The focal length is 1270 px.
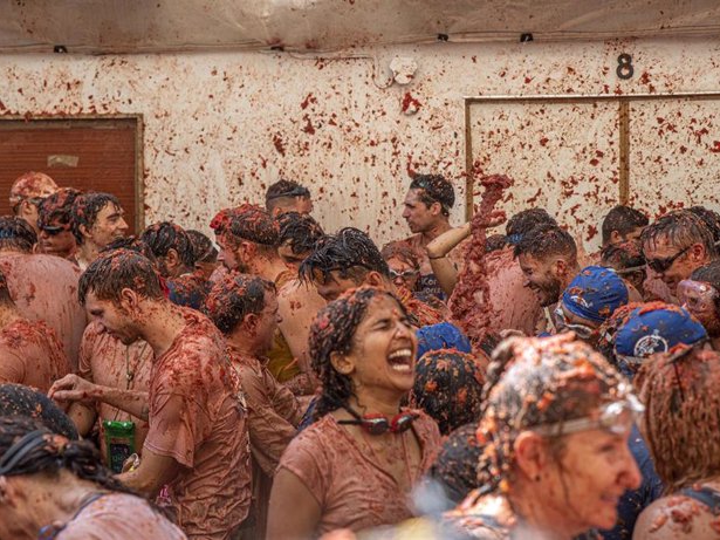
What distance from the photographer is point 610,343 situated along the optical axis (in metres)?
5.23

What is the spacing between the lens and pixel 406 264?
8218 mm

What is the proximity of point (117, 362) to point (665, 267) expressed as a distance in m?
3.01

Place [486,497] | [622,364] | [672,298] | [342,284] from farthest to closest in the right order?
[672,298], [342,284], [622,364], [486,497]

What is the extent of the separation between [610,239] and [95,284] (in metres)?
5.03

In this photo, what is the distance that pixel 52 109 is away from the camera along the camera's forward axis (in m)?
10.4

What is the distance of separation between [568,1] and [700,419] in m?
6.60

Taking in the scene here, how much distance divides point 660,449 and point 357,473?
97 centimetres

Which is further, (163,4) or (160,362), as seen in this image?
(163,4)

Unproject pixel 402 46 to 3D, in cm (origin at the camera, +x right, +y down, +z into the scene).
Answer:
(34, -179, 1017)

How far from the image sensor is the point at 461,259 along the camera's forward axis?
882cm

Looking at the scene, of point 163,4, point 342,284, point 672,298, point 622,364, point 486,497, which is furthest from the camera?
point 163,4

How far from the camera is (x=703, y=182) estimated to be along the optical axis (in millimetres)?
10122

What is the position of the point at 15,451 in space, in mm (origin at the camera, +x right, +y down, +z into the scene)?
(-932, 491, 3453)

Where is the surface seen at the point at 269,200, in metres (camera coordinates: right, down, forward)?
(-0.68, -0.52, 9.67)

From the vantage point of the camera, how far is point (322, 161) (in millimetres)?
10283

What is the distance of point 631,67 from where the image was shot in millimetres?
10046

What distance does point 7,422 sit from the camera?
3670 mm

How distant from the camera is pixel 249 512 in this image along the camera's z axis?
5.86m

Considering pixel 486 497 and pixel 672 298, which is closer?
pixel 486 497

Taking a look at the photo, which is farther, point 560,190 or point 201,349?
point 560,190

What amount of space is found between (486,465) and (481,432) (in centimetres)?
8

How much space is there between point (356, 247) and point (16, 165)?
5.30 metres
